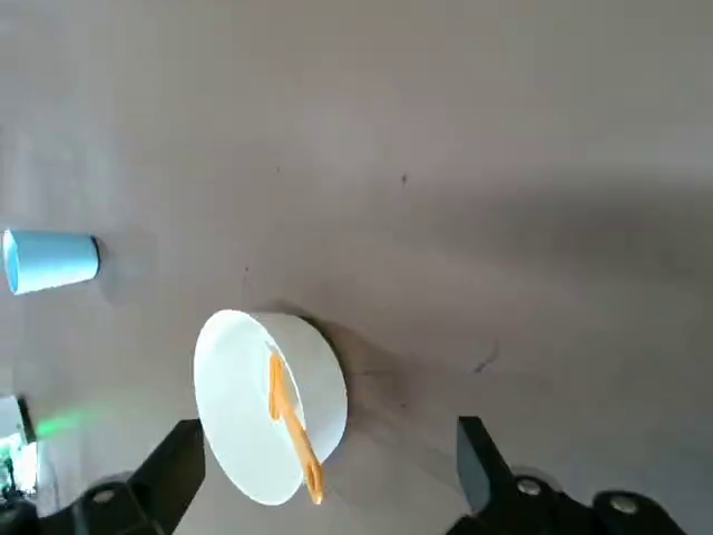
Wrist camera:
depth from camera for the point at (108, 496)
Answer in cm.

About 9.4 centimetres.

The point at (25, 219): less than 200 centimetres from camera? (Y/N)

Y.

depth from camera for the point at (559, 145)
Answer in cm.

About 17.0 centimetres.

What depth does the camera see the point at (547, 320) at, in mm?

About 181 millimetres.

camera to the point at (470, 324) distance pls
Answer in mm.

About 205 millimetres.

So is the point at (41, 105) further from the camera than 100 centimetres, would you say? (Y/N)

N.

